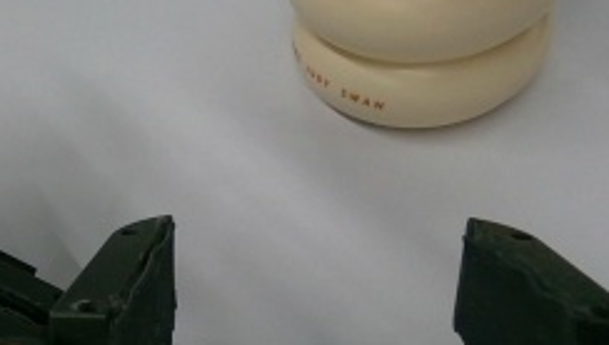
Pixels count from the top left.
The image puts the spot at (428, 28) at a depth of 177 mm.
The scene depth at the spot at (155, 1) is 304 mm.
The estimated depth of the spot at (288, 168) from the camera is 218 mm.
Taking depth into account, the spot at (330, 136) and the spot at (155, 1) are 146 mm apart.
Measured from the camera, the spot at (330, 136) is 225 mm away.
